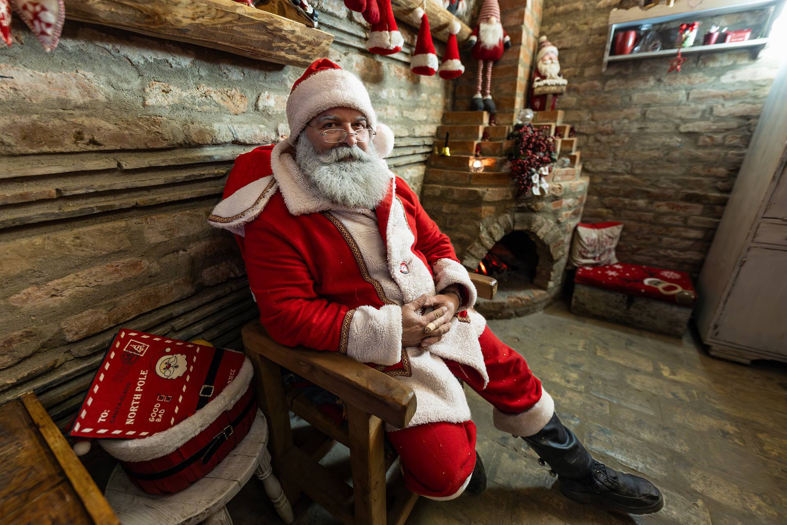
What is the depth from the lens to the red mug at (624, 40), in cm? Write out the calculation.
Edge pixels: (626, 30), (626, 54)
Real size parallel to the image plane ~ 20.8 cm
Size in pixels = 54 - 30 = 24 px
Focal length ~ 310 px
Distance from the camera = focal length * real size / size in pixels = 310 * 20.8 / 24 = 268.7 cm
